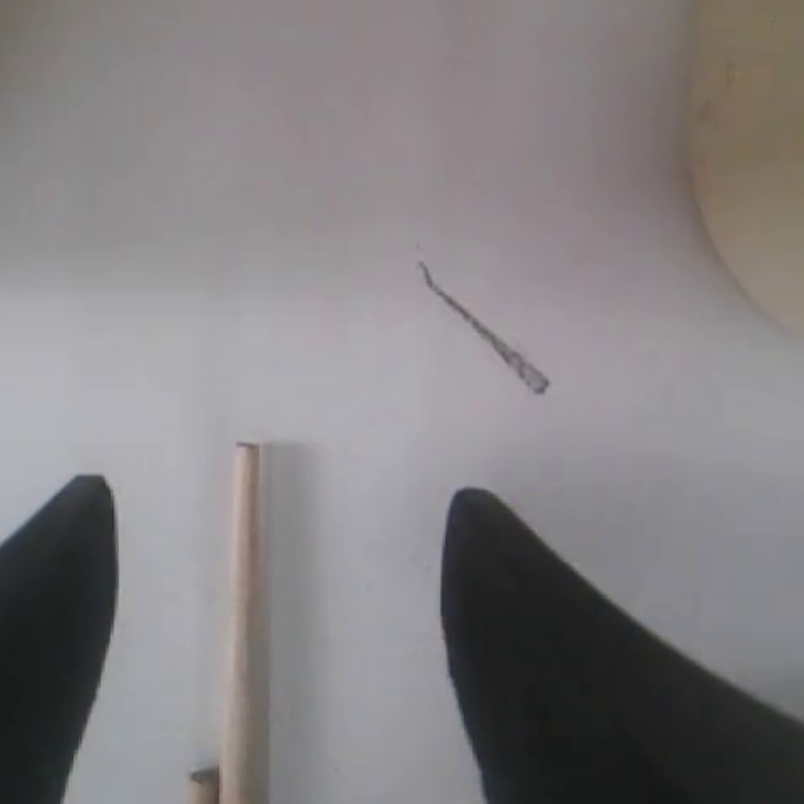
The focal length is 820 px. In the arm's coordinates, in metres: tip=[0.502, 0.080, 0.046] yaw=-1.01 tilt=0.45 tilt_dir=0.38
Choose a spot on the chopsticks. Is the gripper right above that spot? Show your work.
Chopsticks: pixel (243, 605)
Where the gripper would land: (265, 540)
Error right in the image ≈ -0.004 m
Error up in the image ≈ -0.013 m
Image right, in the arm's axes = (cos(yaw), sin(yaw)) = (cos(-1.01), sin(-1.01)) = (0.532, -0.847)
Image up, in the arm's axes = (-sin(yaw), cos(yaw)) = (0.847, 0.532)
Move = error right · image right + error up · image up = -0.004 · (0.532, -0.847) + (-0.013) · (0.847, 0.532) = (-0.013, -0.004) m
Target = tip + move = (0.502, 0.080) + (-0.013, -0.004) = (0.489, 0.076) m
Distance to move = √((-0.013)² + (-0.004)²) = 0.014 m
Lined up (within 0.02 m)? 0.014 < 0.02, so yes
